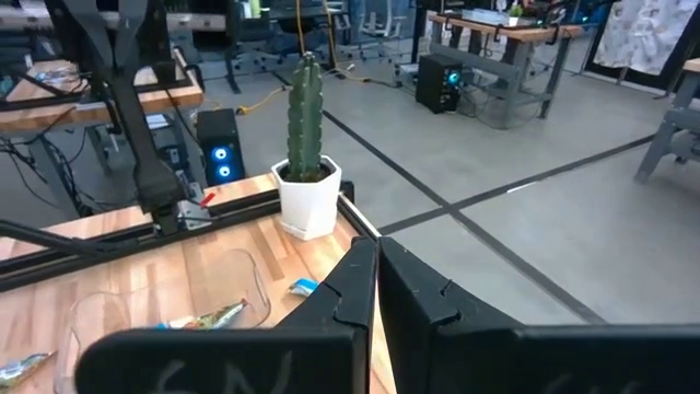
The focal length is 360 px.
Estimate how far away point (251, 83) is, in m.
4.457
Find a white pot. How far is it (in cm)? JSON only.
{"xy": [306, 187], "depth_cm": 69.0}
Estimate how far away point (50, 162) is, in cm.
148.1
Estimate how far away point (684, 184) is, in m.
2.519
